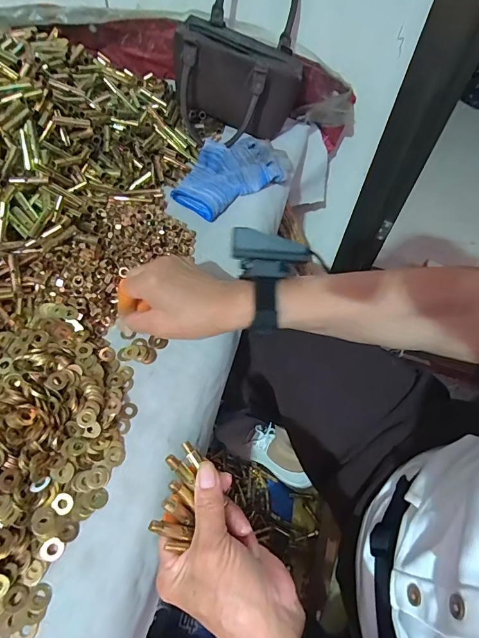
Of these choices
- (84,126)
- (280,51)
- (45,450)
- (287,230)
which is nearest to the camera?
(45,450)

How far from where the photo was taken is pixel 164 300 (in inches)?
13.13

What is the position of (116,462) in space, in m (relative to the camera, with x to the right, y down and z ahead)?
(-0.111, 0.129, 0.336)

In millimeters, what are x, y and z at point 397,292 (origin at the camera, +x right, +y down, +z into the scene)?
(139, -23, 328)

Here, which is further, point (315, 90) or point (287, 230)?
point (287, 230)

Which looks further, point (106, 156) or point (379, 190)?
point (379, 190)

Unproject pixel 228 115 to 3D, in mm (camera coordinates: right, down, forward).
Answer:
(-17, -316, 578)

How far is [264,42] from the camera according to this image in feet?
1.881

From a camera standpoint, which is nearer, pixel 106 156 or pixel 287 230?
pixel 106 156

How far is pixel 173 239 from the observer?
0.470m

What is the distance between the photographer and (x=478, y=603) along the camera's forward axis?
8.19 inches

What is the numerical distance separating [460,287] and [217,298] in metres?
0.208

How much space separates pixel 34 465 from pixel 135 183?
0.378 metres

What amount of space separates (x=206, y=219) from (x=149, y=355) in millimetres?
211

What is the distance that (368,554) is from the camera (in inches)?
14.06

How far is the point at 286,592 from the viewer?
0.253 metres

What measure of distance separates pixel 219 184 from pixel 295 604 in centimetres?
45.8

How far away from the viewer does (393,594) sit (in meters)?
0.294

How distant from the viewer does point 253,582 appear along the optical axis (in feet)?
0.786

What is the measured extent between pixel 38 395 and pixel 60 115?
35.2cm

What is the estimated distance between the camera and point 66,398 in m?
0.339

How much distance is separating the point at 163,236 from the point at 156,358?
0.533ft

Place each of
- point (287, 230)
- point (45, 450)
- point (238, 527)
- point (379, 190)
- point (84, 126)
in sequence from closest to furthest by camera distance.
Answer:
1. point (238, 527)
2. point (45, 450)
3. point (84, 126)
4. point (287, 230)
5. point (379, 190)
